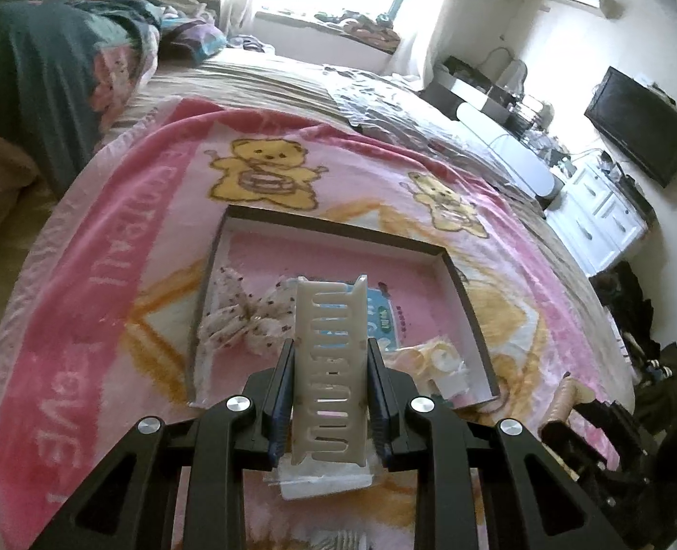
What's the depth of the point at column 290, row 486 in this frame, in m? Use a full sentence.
The distance from the camera to the point at column 290, row 486 is 0.177 metres.
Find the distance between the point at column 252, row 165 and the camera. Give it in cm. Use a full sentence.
The point at column 252, row 165 is at a depth of 44.6 centimetres.
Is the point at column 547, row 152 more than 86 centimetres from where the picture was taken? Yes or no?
Yes.
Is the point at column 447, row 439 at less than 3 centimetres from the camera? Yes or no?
No.
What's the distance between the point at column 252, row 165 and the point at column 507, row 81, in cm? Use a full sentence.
A string stretched from the point at column 252, row 165 to the point at column 507, row 81 would measure 304.5 centimetres.
